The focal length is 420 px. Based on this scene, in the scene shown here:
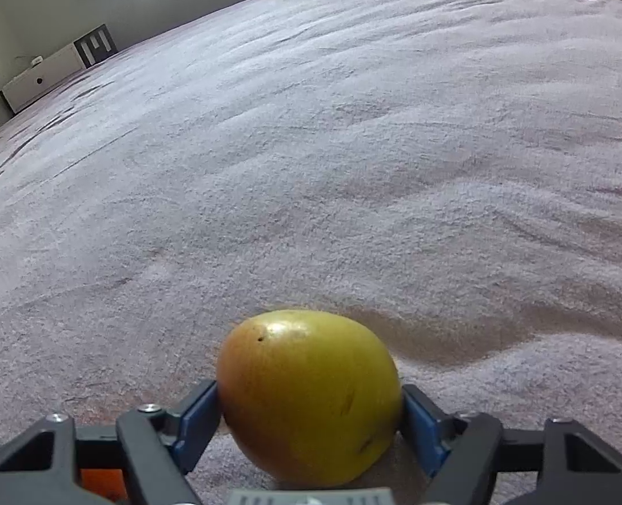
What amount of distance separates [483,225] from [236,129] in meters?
0.264

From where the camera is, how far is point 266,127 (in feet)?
1.228

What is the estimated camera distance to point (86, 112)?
0.745 metres

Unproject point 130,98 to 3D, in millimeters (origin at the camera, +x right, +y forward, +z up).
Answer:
(-315, 674, 276)

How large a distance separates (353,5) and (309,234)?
0.629m

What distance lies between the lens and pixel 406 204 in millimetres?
239

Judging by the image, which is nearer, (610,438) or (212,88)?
(610,438)

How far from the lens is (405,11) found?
1.907 feet

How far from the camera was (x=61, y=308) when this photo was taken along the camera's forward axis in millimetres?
280

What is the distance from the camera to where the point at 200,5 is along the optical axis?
175.9 cm

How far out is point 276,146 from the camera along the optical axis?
342 mm

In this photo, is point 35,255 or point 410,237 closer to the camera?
point 410,237

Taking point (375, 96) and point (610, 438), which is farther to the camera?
point (375, 96)

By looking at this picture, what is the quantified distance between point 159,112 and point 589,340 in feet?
1.804

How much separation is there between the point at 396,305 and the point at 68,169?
517mm

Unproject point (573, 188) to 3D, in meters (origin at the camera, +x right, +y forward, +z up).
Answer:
(0.149, 0.210, 0.039)

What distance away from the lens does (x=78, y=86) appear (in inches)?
42.77

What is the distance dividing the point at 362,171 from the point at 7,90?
80.22 inches

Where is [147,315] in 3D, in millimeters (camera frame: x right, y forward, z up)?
(-97, 241, -36)

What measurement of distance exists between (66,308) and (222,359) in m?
0.217

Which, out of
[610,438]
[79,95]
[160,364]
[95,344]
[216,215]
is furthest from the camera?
[79,95]

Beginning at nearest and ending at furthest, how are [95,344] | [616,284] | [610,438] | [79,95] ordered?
[610,438], [616,284], [95,344], [79,95]

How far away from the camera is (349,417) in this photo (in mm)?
107
